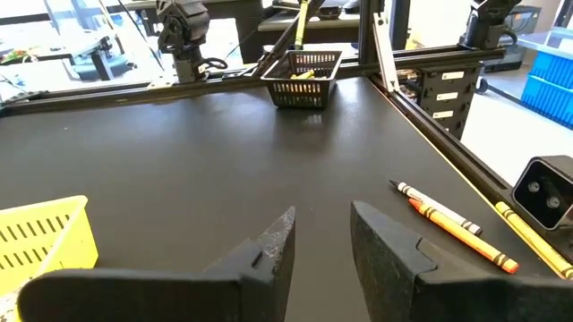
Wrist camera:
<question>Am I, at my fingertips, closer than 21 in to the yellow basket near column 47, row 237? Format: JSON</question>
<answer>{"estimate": true}</answer>
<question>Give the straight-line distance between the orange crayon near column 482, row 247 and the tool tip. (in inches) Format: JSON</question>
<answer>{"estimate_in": 6.9}</answer>
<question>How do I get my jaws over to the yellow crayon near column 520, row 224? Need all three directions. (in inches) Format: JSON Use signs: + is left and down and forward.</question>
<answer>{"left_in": -7.0, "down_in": 2.8, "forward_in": 4.2}</answer>
